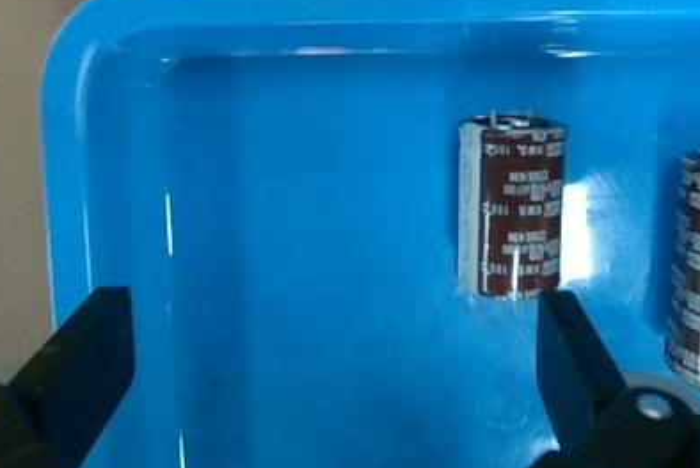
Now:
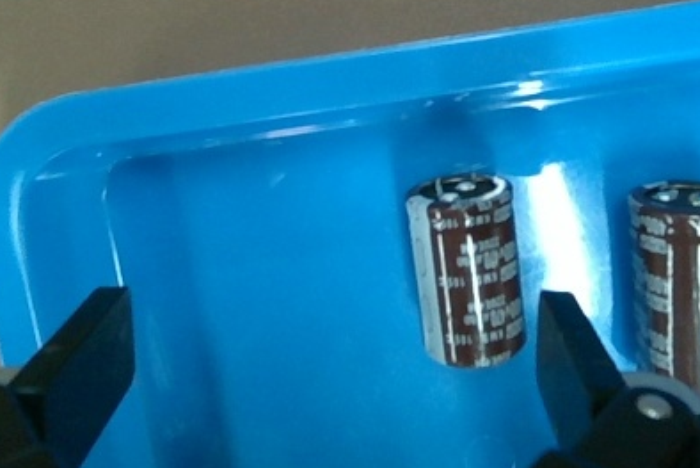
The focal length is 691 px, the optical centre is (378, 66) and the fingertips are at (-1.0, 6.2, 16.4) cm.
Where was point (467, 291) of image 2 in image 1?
[510, 220]
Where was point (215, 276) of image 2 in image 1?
[260, 185]
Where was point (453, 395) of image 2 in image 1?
[476, 335]
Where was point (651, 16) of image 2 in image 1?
out of view
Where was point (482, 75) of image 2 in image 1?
[550, 8]
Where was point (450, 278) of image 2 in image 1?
[494, 205]
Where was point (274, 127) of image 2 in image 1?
[338, 36]
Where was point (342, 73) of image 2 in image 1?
out of view
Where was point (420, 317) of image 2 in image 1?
[456, 247]
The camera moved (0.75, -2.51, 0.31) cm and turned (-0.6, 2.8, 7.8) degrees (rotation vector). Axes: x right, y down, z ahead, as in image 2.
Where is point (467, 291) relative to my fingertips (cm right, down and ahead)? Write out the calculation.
In image 1: (510, 220)
Lens distortion: small
Without the rotation = (510, 220) rotated by (0.6, -2.8, -7.8) degrees = (494, 194)
Disparity in y = 194 - 291 = -97 px
Pixels from centre = 194 - 66 = 128 px
Depth = (focal length · move down - pixels from centre · move ahead) / disparity = (691 · (-2.51) - 128 · 0.31) / (-97) = (-1734.41 - 39.68) / (-97) = -1774.09 / (-97) = 18.3 cm
Right of the camera = (x - centre x) · depth / focal length = (467 - 378) · 18.3 / 691 = 2.4 cm
Down from the camera = (y - centre y) · depth / focal length = (291 - 66) · 18.3 / 691 = 6.0 cm
From the fingertips = (right, down, depth) - fingertips = (2.4, 6.0, 18.3) - (-1.0, 6.2, 16.4) = (3.4, -0.2, 1.9) cm
Between the fingers? no
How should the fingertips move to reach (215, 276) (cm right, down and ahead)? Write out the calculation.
In image 1: (260, 185)
Lens distortion: small
Without the rotation = (260, 185) rotated by (0.6, -2.8, -7.8) degrees = (242, 196)
Disparity in y = 196 - 276 = -80 px
Pixels from centre = 196 - 66 = 130 px
Depth = (focal length · move down - pixels from centre · move ahead) / disparity = (691 · (-2.51) - 130 · 0.31) / (-80) = (-1734.41 - 40.3) / (-80) = -1774.71 / (-80) = 22.2 cm
Right of the camera = (x - centre x) · depth / focal length = (215 - 378) · 22.2 / 691 = -5.2 cm
Down from the camera = (y - centre y) · depth / focal length = (276 - 66) · 22.2 / 691 = 6.7 cm
From the fingertips = (right, down, depth) - fingertips = (-5.2, 6.7, 22.2) - (-1.0, 6.2, 16.4) = (-4.2, 0.5, 5.8) cm
Between the fingers? no
